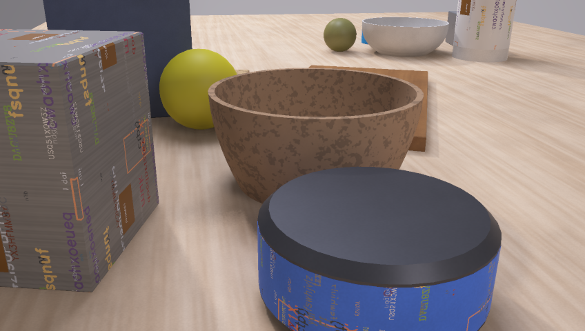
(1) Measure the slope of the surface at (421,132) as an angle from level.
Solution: 1 degree
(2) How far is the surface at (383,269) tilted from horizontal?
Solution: 45 degrees
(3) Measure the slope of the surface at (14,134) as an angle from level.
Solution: 90 degrees
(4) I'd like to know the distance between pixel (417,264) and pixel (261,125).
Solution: 109 mm
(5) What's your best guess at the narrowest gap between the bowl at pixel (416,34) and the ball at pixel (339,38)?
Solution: 8 mm
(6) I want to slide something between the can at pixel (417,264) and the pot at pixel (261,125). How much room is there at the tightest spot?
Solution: 13 mm
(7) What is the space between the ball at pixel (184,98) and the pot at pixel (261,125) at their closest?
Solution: 40 mm
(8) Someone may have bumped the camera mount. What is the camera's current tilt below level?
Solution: 22 degrees
